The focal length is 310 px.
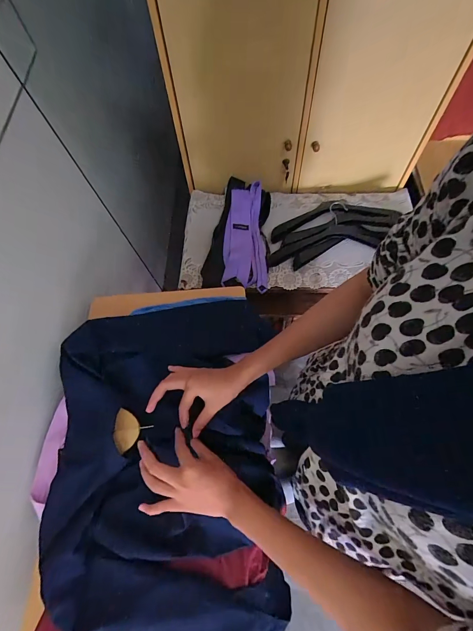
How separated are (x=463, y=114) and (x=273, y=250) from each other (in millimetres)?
893

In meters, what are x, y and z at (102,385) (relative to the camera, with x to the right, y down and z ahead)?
(-0.273, 0.143, 0.630)

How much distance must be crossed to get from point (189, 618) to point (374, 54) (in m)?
1.231

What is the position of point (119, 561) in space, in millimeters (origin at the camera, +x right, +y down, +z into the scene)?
(-194, 409, 513)

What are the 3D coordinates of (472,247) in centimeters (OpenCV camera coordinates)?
(15.6, -4.5, 20.5)

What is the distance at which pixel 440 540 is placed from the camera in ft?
0.574

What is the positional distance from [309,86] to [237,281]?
20.32 inches

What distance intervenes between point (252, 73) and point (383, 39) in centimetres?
31.6

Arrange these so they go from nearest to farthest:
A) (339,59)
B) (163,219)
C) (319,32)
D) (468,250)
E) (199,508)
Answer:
(468,250) < (199,508) < (319,32) < (339,59) < (163,219)

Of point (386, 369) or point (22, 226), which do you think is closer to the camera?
point (386, 369)

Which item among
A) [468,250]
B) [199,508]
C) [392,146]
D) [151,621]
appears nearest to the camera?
[468,250]

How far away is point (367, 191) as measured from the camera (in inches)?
41.51

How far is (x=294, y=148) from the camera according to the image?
0.938m

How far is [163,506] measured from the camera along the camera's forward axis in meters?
0.413

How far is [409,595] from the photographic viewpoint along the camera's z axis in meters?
0.294

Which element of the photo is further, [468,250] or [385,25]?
[385,25]

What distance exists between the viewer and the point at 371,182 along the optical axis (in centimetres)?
104.8

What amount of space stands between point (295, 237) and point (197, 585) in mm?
846

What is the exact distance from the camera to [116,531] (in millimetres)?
522

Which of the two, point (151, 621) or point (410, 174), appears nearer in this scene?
point (151, 621)

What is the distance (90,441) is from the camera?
595 mm

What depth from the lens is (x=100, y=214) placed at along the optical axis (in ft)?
3.500

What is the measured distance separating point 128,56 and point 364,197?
2.620 ft
